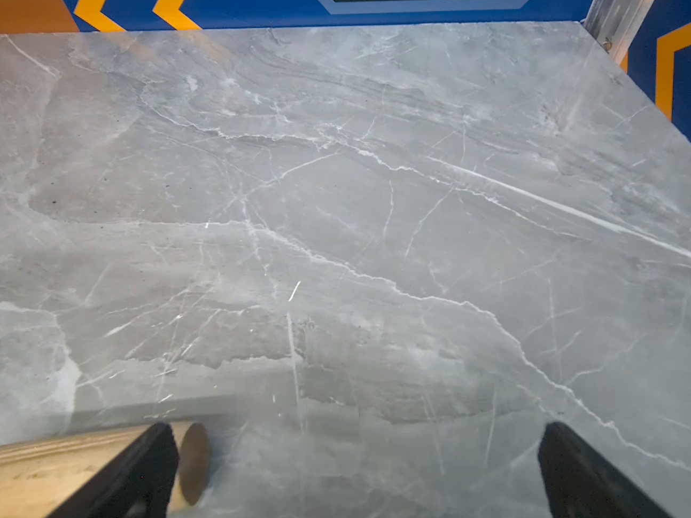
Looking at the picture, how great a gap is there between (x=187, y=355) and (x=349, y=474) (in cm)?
8.8

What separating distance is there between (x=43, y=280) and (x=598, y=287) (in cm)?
29.4

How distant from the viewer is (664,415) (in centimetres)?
14.9

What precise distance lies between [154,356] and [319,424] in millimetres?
83

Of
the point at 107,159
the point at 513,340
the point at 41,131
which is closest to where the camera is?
the point at 513,340

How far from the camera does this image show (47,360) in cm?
17.6

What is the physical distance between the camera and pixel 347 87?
0.971ft

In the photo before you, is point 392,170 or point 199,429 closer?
point 199,429

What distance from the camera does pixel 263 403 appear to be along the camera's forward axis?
0.524 feet

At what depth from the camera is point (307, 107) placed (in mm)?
282

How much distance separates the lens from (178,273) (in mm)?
200

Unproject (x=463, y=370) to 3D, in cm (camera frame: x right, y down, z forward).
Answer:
(5.4, 4.7, 16.4)

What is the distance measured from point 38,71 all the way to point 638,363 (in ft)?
1.588

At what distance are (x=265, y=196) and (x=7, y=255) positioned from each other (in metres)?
0.144

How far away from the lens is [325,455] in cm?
14.8

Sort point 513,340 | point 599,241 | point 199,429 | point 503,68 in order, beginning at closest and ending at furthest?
point 199,429
point 513,340
point 599,241
point 503,68

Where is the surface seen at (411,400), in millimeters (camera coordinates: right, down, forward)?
(29, 57, 158)

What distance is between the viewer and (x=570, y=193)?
220mm

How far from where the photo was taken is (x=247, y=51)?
33.6 cm

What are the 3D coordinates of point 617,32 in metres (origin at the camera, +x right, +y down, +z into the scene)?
(0.287, -0.223, 0.350)

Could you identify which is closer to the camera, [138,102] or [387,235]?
[387,235]

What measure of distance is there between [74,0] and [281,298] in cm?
41.5

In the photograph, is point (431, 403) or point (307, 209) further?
point (307, 209)
